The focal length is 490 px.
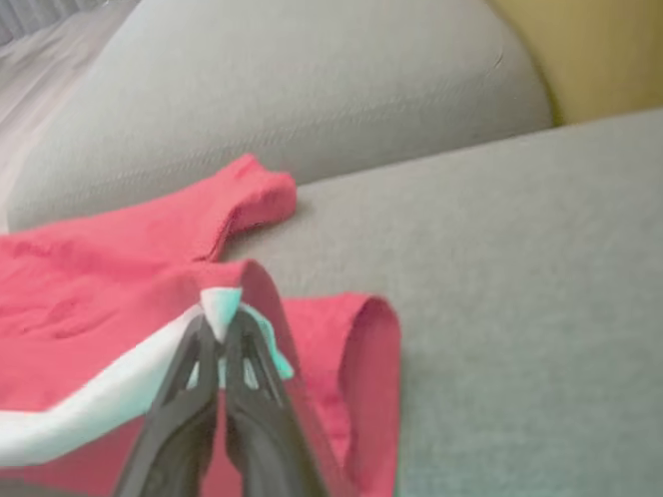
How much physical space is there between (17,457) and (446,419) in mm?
125

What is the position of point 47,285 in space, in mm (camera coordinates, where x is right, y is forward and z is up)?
(-151, 239, -19)

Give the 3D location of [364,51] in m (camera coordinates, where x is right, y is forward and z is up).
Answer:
(0.027, 0.476, 0.177)

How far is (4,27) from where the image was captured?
3.27 meters

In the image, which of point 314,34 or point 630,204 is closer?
point 630,204

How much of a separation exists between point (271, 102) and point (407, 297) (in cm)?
31.1

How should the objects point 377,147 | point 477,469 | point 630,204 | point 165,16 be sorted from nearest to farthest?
point 477,469 < point 630,204 < point 377,147 < point 165,16

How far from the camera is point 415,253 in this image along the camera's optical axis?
0.732ft

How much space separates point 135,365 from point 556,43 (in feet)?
1.57

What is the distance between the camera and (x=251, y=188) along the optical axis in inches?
10.41

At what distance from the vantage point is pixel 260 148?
446 millimetres

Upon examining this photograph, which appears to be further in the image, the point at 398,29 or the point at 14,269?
the point at 398,29

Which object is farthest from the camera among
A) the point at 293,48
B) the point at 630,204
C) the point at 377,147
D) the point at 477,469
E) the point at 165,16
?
the point at 165,16

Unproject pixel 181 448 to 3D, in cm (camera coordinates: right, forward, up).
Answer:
(-2.2, 6.8, -3.0)

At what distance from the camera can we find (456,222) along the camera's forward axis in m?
0.23

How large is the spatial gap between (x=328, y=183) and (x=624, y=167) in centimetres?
13.5

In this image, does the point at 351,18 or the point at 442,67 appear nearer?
the point at 442,67

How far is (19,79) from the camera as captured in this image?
91.96 inches

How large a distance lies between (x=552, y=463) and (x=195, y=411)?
0.11 m

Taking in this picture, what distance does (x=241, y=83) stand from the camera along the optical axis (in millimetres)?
486

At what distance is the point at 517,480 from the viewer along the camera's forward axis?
0.14 meters

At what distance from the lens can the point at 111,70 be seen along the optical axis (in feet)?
2.07

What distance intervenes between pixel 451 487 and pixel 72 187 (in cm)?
45.7
